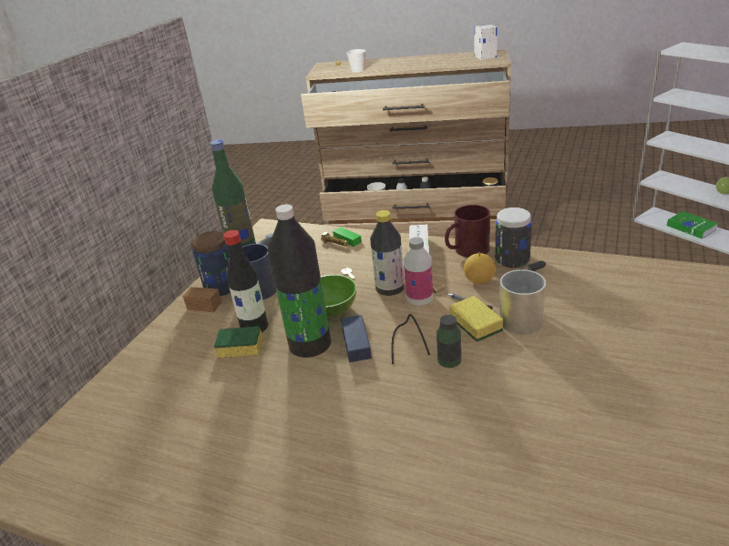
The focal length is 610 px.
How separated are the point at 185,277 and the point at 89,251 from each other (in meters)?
0.342

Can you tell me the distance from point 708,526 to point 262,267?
947 millimetres

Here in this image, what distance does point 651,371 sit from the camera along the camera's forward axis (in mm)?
1085

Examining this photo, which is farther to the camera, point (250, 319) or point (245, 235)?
point (245, 235)

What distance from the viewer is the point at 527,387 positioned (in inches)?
42.68

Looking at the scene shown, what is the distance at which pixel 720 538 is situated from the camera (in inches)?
32.07

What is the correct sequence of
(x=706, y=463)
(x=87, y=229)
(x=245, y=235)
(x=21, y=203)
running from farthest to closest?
(x=245, y=235), (x=87, y=229), (x=21, y=203), (x=706, y=463)

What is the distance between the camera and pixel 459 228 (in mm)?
1437

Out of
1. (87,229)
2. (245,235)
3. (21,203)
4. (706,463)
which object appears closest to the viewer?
(706,463)

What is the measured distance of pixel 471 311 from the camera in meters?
1.235

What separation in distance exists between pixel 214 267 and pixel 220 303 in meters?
0.084

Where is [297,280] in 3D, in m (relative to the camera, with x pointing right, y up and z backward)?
(-0.123, -0.014, -1.114)

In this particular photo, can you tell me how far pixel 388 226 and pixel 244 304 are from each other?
1.122 feet

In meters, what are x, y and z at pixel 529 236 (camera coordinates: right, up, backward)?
(0.374, 0.083, -1.375)

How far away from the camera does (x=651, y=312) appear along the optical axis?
122.3 centimetres

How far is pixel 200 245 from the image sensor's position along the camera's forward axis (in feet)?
4.487

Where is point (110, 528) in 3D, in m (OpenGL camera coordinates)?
(-0.385, -0.388, -0.923)

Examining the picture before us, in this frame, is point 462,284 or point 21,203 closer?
point 21,203

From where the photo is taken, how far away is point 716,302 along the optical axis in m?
1.229

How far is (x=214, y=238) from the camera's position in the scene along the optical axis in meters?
1.387

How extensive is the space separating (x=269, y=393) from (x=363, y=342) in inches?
8.00

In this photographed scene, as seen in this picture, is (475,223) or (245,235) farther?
(245,235)

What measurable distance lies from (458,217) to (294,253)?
0.494 m
